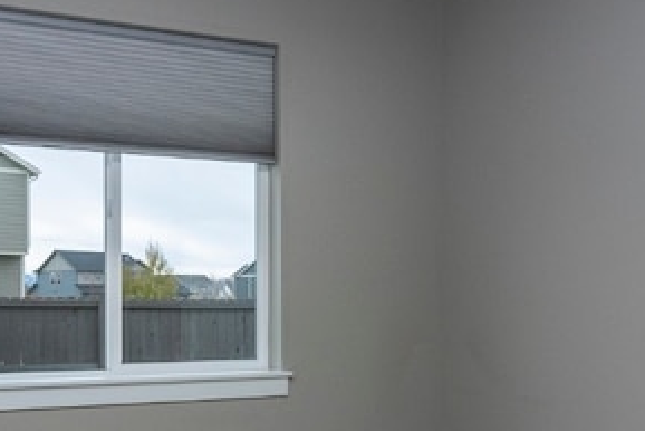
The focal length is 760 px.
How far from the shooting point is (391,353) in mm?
3746

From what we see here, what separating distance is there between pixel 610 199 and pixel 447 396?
1.22 metres

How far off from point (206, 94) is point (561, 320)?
5.74ft

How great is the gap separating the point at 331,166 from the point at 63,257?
1.31m

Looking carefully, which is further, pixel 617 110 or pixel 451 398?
pixel 451 398

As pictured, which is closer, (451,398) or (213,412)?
(213,412)

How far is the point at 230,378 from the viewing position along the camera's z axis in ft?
10.7

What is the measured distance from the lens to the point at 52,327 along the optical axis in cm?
300

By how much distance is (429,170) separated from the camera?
396 cm

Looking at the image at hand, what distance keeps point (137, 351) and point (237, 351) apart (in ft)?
1.58

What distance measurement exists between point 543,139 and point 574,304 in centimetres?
70

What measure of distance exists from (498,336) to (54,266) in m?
1.99

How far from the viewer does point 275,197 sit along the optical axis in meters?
3.52

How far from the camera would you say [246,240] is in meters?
3.53

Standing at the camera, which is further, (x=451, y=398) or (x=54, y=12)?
(x=451, y=398)

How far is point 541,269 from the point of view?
3.45 metres

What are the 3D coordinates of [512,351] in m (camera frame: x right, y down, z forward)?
(0.81, 0.61, 3.54)

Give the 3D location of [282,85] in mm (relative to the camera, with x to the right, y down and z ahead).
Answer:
(-196, -567, 3546)

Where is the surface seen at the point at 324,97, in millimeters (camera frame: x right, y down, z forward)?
(-10, -529, 3672)

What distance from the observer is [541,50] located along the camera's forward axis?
3540 mm

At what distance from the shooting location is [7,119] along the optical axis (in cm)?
289
